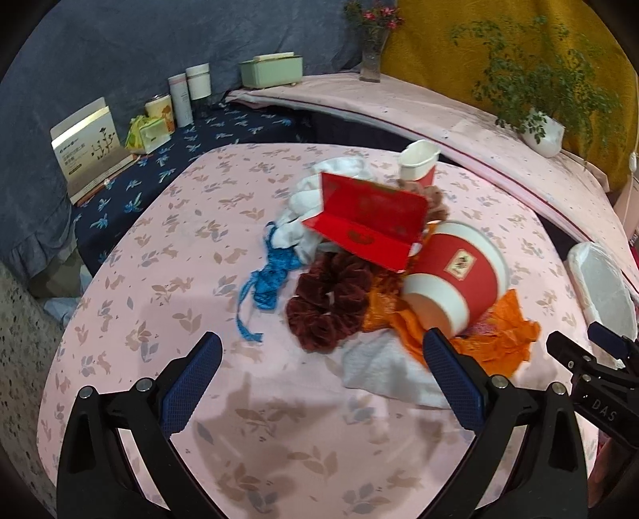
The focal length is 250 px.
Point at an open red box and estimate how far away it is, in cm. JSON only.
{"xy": [368, 224], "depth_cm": 21.2}
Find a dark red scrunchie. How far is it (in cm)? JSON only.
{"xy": [328, 302], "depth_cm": 18.8}
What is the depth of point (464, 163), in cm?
39.1
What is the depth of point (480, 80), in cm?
64.4
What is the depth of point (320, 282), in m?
0.192
